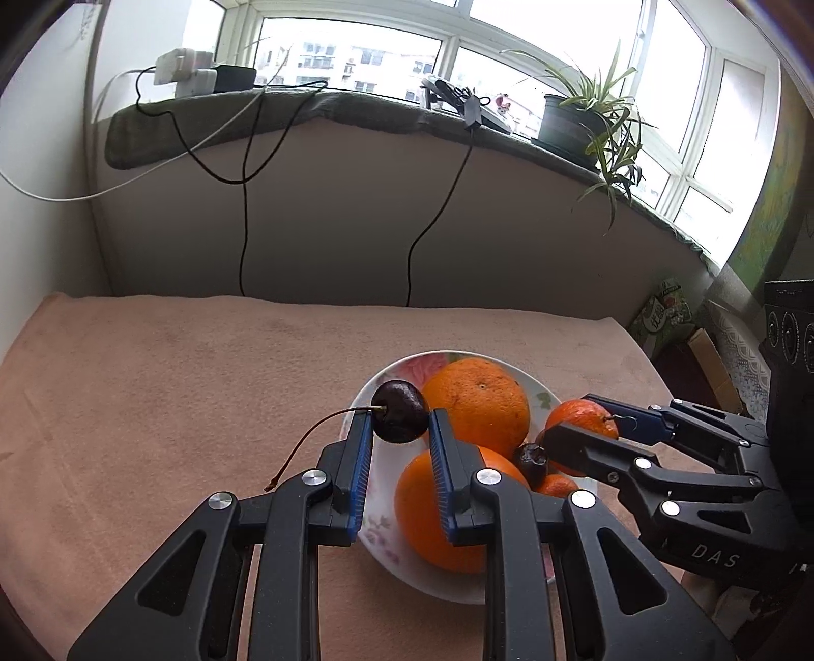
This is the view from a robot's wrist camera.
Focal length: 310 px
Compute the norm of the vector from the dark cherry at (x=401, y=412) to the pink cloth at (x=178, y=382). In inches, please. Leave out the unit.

7.2

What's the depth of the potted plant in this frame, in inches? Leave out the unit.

13.3

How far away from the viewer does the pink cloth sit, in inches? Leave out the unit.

7.5

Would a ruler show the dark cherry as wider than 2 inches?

No

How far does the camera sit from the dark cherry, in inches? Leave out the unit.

4.6

